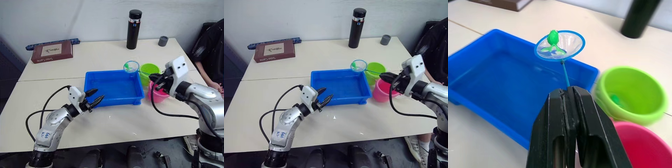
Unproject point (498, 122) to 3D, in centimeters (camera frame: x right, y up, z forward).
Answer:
(-8.9, -5.7, 19.8)

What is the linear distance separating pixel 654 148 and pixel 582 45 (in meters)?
0.166

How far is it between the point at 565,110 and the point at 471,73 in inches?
13.18

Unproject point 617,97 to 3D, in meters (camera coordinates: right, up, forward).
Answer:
(0.119, -0.029, 0.285)

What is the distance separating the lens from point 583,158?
2.47 inches

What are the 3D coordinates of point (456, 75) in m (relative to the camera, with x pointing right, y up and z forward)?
(-0.226, 0.017, 0.297)

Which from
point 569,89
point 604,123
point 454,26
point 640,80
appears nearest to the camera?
point 604,123

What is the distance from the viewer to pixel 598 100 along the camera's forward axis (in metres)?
0.235

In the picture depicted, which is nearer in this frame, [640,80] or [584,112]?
[584,112]

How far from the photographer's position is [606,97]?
8.56 inches

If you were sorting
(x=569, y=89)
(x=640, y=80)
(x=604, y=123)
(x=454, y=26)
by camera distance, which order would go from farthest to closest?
(x=454, y=26) > (x=640, y=80) > (x=569, y=89) > (x=604, y=123)

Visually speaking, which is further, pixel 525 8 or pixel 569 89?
pixel 525 8

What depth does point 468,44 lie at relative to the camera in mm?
306

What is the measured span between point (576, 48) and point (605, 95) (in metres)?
0.086

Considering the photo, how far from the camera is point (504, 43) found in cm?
36.5

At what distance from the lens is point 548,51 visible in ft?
0.657

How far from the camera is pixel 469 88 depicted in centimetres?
30.0

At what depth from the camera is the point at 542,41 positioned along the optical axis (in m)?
0.218

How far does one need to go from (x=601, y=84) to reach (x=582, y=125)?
184 millimetres

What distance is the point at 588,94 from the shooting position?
75 millimetres

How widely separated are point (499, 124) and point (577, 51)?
155mm

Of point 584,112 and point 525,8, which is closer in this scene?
point 584,112
